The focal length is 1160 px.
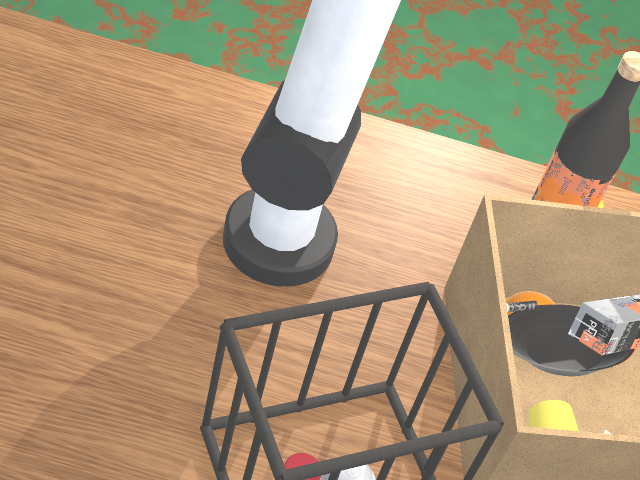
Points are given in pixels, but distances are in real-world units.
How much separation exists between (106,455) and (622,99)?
0.68 meters

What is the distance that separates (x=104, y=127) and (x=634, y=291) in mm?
687

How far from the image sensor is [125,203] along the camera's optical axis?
1.40 m

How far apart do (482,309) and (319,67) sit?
314 mm

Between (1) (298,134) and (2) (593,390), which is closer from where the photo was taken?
(1) (298,134)

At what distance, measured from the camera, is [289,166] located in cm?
122.2

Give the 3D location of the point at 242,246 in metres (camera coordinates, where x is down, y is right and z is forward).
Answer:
(0.008, -0.089, 1.344)

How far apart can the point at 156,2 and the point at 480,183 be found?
138.0cm

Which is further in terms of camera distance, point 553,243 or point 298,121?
point 553,243

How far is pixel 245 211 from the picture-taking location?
1379 millimetres

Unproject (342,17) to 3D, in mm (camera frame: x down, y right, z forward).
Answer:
(-208, 21, 1087)

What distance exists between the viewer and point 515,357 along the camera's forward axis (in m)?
1.35

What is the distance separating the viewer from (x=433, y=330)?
136.0 centimetres

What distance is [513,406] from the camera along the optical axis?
1103 mm

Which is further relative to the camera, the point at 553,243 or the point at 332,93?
the point at 553,243

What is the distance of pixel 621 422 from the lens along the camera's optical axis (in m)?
1.32

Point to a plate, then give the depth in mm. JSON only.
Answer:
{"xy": [554, 344], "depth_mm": 1271}

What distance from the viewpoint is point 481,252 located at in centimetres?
126.4
